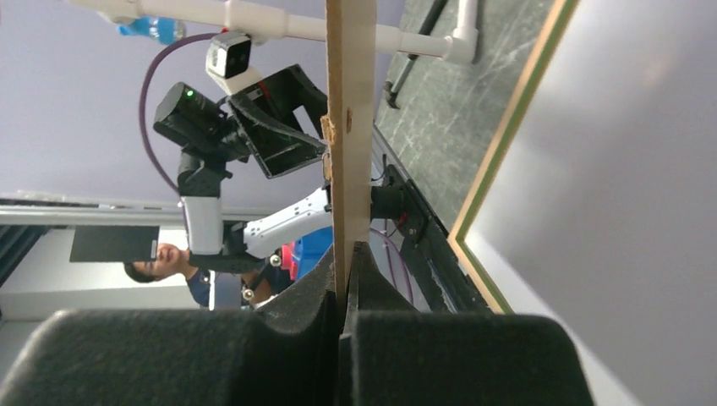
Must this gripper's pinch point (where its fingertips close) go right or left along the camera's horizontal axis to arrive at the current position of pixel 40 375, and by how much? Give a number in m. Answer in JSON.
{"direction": "left", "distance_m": 0.021}

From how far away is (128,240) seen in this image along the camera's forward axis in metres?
1.044

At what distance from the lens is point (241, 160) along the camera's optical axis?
514 mm

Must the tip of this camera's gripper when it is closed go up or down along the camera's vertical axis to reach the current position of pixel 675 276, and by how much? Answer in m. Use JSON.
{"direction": "down", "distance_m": 0.038}

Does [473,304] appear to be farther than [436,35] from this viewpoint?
No

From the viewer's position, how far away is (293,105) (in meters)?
0.457

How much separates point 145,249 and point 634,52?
1183mm

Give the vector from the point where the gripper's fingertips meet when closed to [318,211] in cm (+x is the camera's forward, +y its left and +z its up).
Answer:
(50.0, 7.7, 0.0)

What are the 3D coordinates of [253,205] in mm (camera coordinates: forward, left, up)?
(994, 303, -12)

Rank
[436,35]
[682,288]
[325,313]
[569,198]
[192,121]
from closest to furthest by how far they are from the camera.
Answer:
[325,313]
[682,288]
[569,198]
[192,121]
[436,35]

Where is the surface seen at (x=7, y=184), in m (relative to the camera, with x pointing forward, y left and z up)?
(0.832, 0.820, 0.038)

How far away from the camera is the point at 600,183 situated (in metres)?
0.336

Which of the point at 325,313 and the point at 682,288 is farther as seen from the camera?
the point at 682,288

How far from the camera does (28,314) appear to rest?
10.563 ft

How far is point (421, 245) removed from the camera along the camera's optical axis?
646mm

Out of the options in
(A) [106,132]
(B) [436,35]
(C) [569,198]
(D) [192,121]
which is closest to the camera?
(C) [569,198]

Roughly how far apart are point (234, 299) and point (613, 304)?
40.78 inches

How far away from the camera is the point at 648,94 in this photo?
29.9 centimetres

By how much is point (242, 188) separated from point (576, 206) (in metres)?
0.800

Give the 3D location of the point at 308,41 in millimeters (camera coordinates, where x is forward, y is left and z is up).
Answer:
(773, 121, 337)

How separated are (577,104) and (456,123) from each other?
215 mm

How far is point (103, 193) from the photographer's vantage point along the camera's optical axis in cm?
89.7

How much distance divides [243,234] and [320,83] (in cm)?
37.9

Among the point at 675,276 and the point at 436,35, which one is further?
the point at 436,35

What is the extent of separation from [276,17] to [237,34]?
0.161 feet

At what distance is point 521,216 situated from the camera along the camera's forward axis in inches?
16.88

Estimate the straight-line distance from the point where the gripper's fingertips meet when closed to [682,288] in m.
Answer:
0.275
